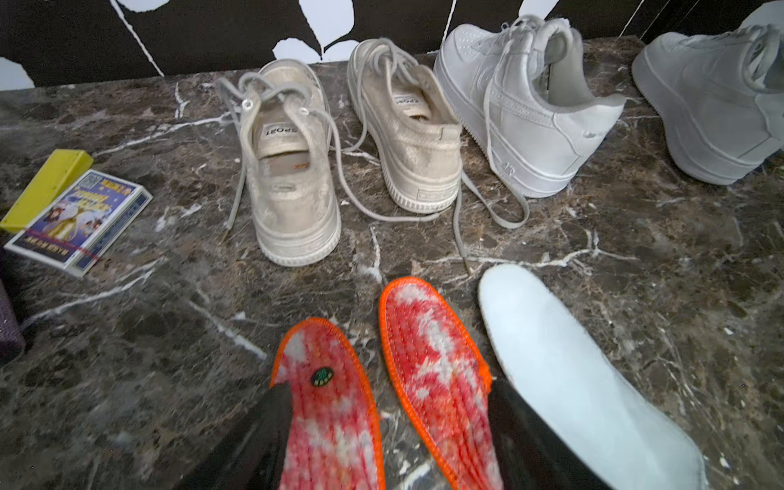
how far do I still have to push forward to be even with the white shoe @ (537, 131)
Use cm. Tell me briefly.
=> Looks like 22.4 cm.
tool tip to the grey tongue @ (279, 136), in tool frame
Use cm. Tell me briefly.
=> About 10.1 cm left, 4.9 cm up and 21.4 cm forward.
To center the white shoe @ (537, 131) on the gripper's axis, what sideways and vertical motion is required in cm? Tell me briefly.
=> 15.1 cm right and 5.2 cm up, roughly.
